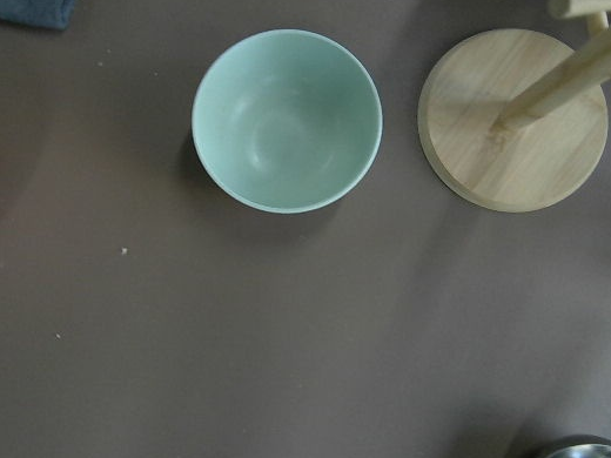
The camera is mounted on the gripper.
What's the camera's distance to the spot at pixel (524,53), in cm? Answer in a sentence.
The spot at pixel (524,53) appears at a camera distance of 44.3 centimetres.

need distance the spot at pixel (368,160) to the spot at pixel (545,58)
Use cm. Answer in a sentence.
A straight line from the spot at pixel (368,160) to the spot at pixel (545,58) would be 18.4 centimetres long.

Checking: how far is the spot at pixel (368,160) from my camera right now, in cm? Answer in a sentence.
In this image, the depth of the spot at pixel (368,160) is roughly 38.4 centimetres.

Would the spot at pixel (545,58) be more than 30 centimetres from the camera in this shot?
Yes

Find the depth of the spot at pixel (75,384). Use cm. Answer in a sentence.
The distance from the camera to the spot at pixel (75,384) is 41.4 centimetres.

distance from camera to the spot at pixel (532,457), in cm? Answer in a sentence.
Along the camera's viewing axis, the spot at pixel (532,457) is 42.7 centimetres out.

